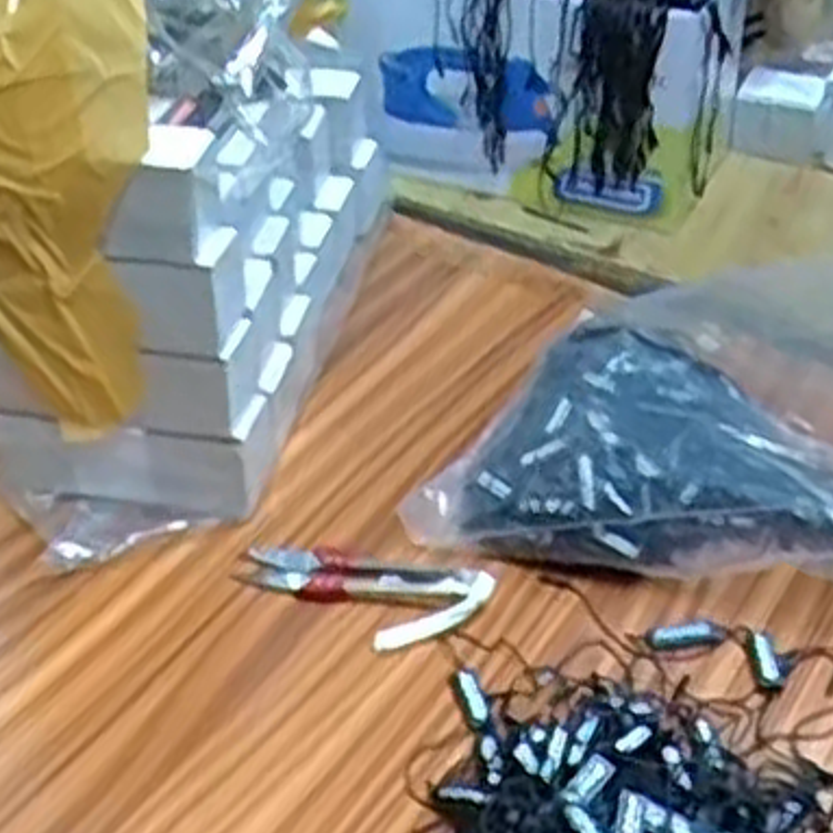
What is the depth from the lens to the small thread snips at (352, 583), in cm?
56.1
